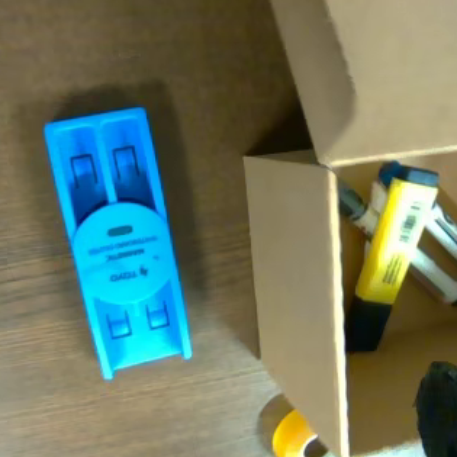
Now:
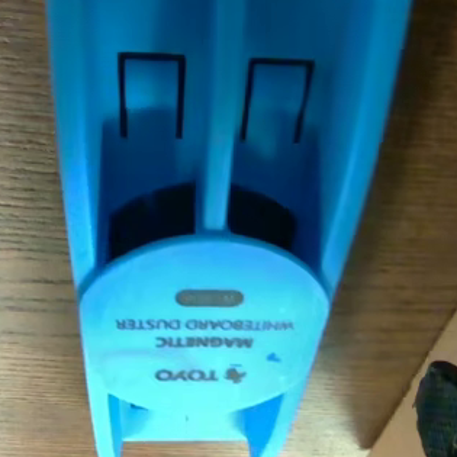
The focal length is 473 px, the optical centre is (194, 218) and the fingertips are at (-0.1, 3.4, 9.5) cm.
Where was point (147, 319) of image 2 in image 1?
[99, 247]
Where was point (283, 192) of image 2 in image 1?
[138, 194]
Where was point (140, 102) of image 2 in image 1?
[80, 172]
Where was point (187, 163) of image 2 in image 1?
[100, 191]
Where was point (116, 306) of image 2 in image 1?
[87, 243]
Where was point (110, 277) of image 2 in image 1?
[81, 229]
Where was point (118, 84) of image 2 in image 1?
[71, 168]
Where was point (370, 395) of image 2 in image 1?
[240, 312]
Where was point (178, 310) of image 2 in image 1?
[110, 240]
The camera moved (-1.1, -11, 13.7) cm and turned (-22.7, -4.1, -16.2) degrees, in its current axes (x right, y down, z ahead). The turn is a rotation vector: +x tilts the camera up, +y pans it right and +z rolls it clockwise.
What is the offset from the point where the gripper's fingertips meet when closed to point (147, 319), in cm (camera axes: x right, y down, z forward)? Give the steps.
In image 1: (99, 247)
Lens distortion: small
Without the rotation = (99, 247) rotated by (22.7, 4.1, 16.2) degrees = (152, 31)
Shift in y = 31 - 319 = -288 px
Pixels from centre = 31 - 218 = -187 px
Depth = (focal length * move down - pixels from centre * move ahead) / shift = (473 * (-11) - (-187) * 13.7) / (-288) = (-5203 - (-2561.9)) / (-288) = -2641.1 / (-288) = 9.2 cm
Right of the camera = (x - centre x) * depth / focal length = (147 - 194) * 9.2 / 473 = -0.9 cm
Down from the camera = (y - centre y) * depth / focal length = (319 - 218) * 9.2 / 473 = 2.0 cm
Offset = (right, down, depth) - fingertips = (-0.9, 2.0, 9.2) - (-0.1, 3.4, 9.5) = (-0.8, -1.4, -0.3) cm
Between the fingers? maybe
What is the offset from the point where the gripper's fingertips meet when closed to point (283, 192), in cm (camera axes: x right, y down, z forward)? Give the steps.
In image 1: (138, 194)
Lens distortion: small
Without the rotation = (138, 194) rotated by (22.7, 4.1, 16.2) degrees = (206, -17)
Shift in y = -17 - 192 = -209 px
Pixels from centre = -17 - 218 = -235 px
Depth = (focal length * move down - pixels from centre * move ahead) / shift = (473 * (-11) - (-235) * 13.7) / (-209) = (-5203 - (-3219.5)) / (-209) = -1983.5 / (-209) = 9.5 cm
Right of the camera = (x - centre x) * depth / focal length = (283 - 194) * 9.5 / 473 = 1.8 cm
Down from the camera = (y - centre y) * depth / focal length = (192 - 218) * 9.5 / 473 = -0.5 cm
Offset = (right, down, depth) - fingertips = (1.8, -0.5, 9.5) - (-0.1, 3.4, 9.5) = (1.9, -3.9, 0.0) cm
Between the fingers? no
